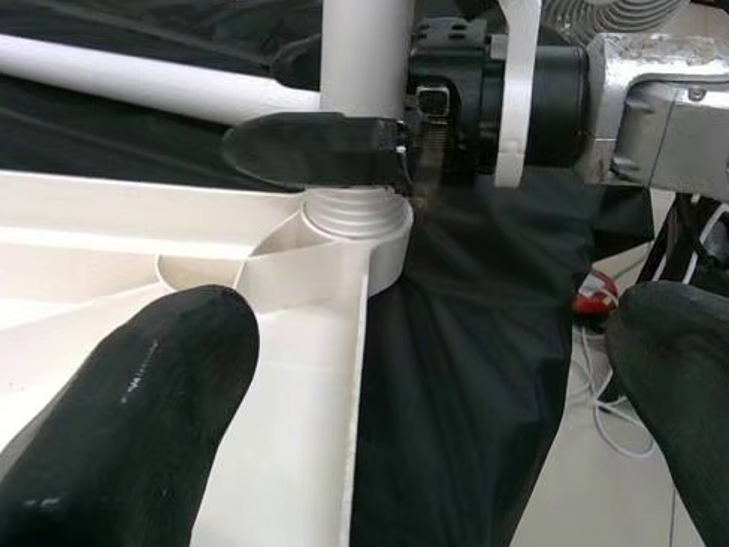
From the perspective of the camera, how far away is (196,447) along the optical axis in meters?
0.077

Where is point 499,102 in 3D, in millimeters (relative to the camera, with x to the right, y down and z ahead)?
(54, -67, 235)

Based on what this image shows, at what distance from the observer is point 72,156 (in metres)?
0.369

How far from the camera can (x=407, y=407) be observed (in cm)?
26.0

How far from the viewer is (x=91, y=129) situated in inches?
15.68

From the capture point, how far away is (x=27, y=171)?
0.349 meters

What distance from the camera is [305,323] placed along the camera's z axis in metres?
0.263

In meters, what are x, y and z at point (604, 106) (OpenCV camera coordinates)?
(0.092, -0.063, 0.225)

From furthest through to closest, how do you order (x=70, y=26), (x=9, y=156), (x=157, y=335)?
(x=70, y=26) > (x=9, y=156) > (x=157, y=335)

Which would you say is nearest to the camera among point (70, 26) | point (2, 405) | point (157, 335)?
point (157, 335)

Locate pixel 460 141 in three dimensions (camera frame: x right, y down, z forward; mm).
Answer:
(40, -54, 246)

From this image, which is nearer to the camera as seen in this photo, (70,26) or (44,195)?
(44,195)

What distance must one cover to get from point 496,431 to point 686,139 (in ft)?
0.463

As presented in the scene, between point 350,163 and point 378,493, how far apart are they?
0.130m

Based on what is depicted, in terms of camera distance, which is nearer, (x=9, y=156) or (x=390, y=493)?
(x=390, y=493)

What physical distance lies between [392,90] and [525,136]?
5.9cm

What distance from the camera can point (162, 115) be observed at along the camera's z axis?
423 millimetres

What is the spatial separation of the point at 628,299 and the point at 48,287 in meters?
0.250

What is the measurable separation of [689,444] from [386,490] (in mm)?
165

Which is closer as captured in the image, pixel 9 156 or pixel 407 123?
pixel 407 123

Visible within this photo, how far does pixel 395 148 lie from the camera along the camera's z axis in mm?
239

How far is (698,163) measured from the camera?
225mm
